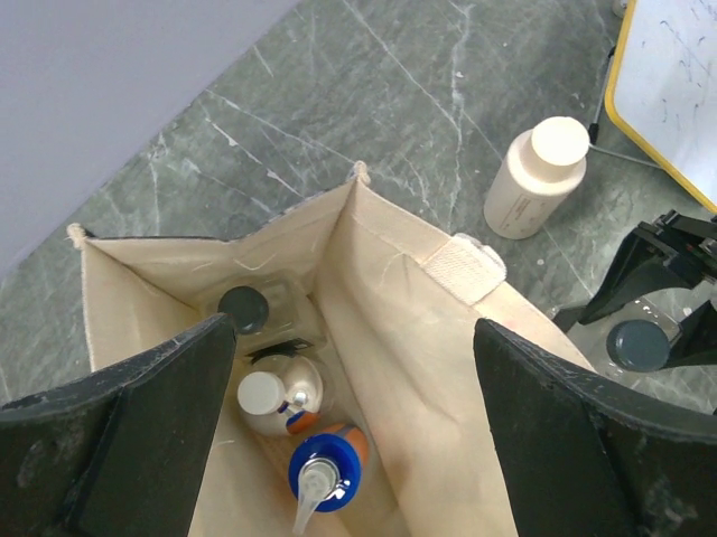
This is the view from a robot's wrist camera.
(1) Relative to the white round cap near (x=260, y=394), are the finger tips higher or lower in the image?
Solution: higher
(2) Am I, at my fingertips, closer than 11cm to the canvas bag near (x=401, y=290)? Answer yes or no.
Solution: no
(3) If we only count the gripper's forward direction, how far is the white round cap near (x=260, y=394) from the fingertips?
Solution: around 5.2cm
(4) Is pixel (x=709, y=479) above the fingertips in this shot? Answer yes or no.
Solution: no
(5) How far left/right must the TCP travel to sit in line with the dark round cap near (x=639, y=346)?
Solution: right 18.3cm
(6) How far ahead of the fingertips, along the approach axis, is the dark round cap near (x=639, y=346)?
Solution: around 6.7cm
